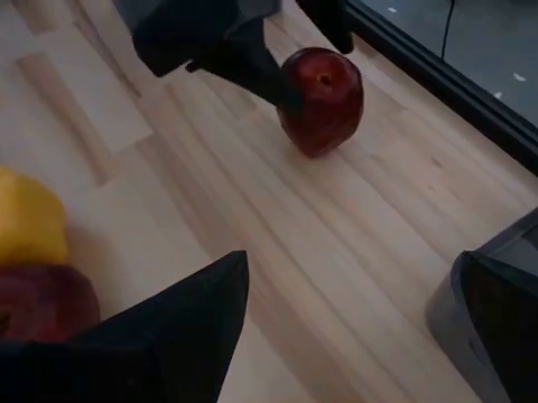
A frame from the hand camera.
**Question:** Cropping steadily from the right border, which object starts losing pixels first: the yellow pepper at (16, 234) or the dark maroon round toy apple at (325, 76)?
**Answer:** the dark maroon round toy apple

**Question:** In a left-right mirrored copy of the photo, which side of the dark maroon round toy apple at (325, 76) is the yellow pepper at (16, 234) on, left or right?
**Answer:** right

